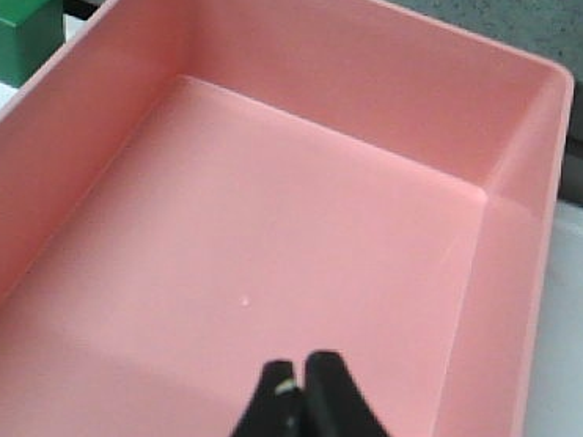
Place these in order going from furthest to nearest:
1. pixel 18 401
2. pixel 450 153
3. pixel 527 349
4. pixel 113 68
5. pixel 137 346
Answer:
pixel 450 153, pixel 113 68, pixel 137 346, pixel 18 401, pixel 527 349

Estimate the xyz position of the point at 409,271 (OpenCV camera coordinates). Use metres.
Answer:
(0.067, 0.030, 0.442)

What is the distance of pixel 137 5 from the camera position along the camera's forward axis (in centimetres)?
41.2

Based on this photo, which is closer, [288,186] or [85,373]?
[85,373]

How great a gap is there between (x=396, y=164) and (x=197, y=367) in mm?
195

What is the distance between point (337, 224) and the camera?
454 millimetres

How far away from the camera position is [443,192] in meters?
0.486

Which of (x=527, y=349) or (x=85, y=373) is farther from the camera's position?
(x=85, y=373)

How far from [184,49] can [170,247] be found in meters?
0.143

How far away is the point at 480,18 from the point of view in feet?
1.510

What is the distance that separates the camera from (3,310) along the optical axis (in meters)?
0.376

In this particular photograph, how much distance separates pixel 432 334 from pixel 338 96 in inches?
6.29

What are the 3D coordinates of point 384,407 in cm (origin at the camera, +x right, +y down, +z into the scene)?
(4.6, 9.3, 38.4)

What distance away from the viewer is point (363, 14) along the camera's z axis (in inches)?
17.21

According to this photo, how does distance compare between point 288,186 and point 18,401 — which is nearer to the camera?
point 18,401

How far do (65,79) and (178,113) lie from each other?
0.420 feet

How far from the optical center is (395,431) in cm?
37.7

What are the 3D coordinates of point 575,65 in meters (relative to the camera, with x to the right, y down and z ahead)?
(0.164, -0.088, 0.446)

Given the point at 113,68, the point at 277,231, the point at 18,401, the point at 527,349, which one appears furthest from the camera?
the point at 277,231

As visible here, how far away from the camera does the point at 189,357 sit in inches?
14.98

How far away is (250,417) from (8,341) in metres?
0.303

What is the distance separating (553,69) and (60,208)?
0.910 ft

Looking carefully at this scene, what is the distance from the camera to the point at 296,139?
491 millimetres
